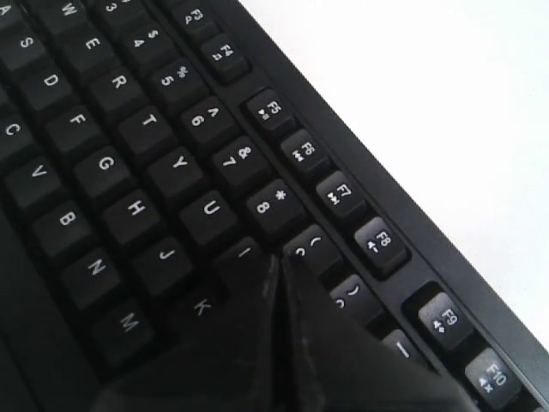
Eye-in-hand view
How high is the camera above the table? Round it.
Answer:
~15 cm
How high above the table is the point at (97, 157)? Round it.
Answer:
~2 cm
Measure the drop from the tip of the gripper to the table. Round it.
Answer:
~3 cm
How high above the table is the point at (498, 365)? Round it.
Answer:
~3 cm
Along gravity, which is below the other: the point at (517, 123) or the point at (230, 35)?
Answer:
the point at (517, 123)
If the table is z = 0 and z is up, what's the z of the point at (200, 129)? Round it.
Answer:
~2 cm
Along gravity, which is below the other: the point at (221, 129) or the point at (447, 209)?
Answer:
the point at (447, 209)
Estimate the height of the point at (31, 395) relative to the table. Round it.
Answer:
~2 cm
